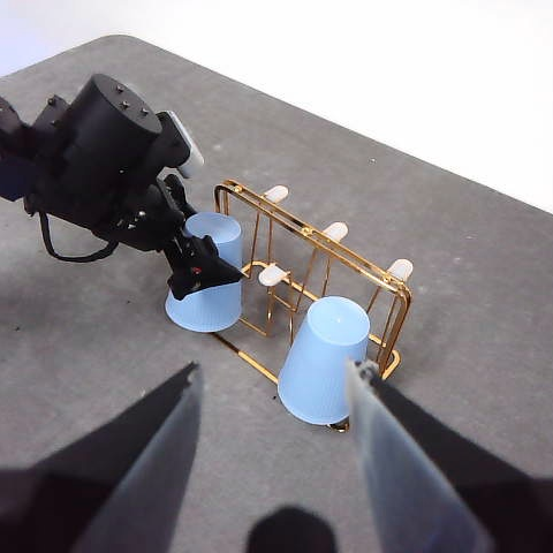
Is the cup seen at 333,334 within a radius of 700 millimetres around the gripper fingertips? yes
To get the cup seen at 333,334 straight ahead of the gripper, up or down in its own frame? down
